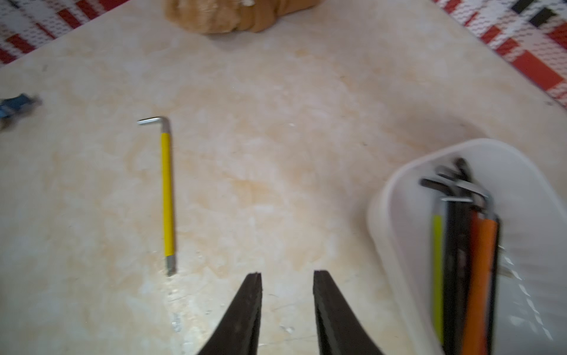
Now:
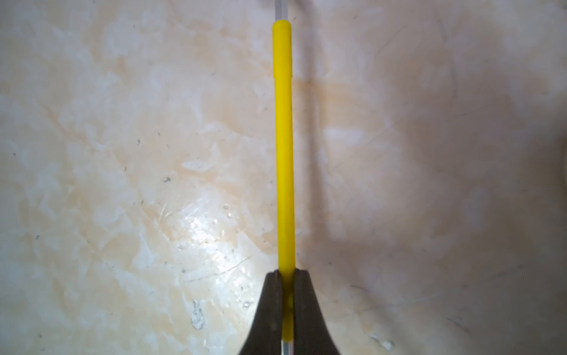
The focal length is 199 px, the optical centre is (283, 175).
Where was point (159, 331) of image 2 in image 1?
[150, 336]
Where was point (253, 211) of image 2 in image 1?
[214, 253]
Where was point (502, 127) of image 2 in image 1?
[342, 201]
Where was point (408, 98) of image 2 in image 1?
[296, 188]
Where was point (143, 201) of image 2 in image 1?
[148, 251]
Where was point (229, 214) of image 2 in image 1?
[200, 256]
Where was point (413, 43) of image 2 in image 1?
[297, 161]
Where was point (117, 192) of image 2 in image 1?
[132, 247]
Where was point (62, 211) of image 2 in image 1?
[95, 261]
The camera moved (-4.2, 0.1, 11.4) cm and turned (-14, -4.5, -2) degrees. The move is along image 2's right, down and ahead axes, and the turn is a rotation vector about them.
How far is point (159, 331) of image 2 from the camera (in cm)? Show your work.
In image 1: (150, 336)
Lens distortion: small, but non-square pixels can throw off triangulation
Estimated depth ≈ 12.5 cm
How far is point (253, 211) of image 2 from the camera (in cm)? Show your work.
In image 1: (214, 253)
Lens distortion: small
Corrected for the turn = (214, 253) rotated by (14, 4.5, 2) degrees = (233, 198)
Parallax in x = 233 − 253 = -20 px
Pixels from centre = 233 − 283 = -50 px
Depth = (focal length × move right − pixels from centre × move ahead) ÷ parallax = (199 × (-4.2) − (-50) × 11.4) ÷ (-20) = (-835.8 − (-570)) ÷ (-20) = -265.8 ÷ (-20) = 13.3 cm
